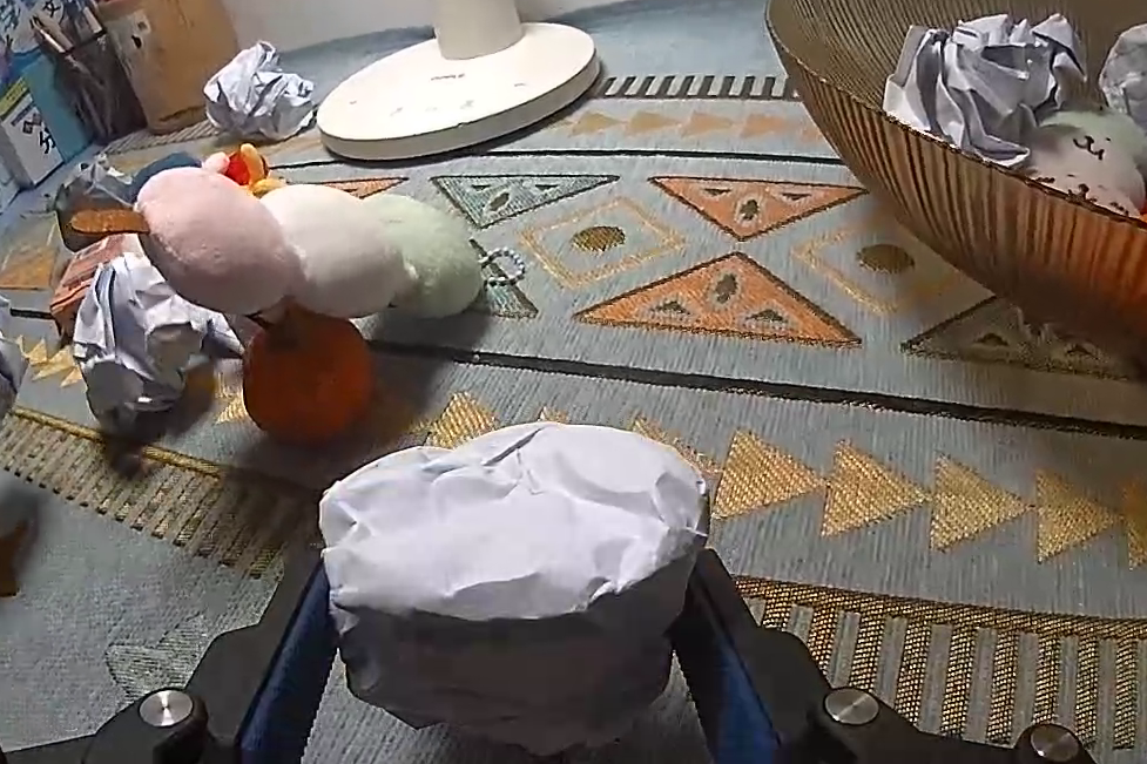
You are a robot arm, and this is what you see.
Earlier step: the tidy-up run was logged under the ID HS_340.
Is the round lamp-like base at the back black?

No, the round base at the back is white.

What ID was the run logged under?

The run was logged under HS_340.

If I'm looking through this camera, how far away is the object seen at (x=304, y=377)?

~193 mm

gripper aperture needed for the object seen at (x=304, y=377)?

~38 mm

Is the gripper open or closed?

The gripper is partly closed, with its jaws around a crumpled paper ball.

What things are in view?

Crumpled paper, plush toy, orange ball-like object, ribbed bowl, white round base, patterned cloth

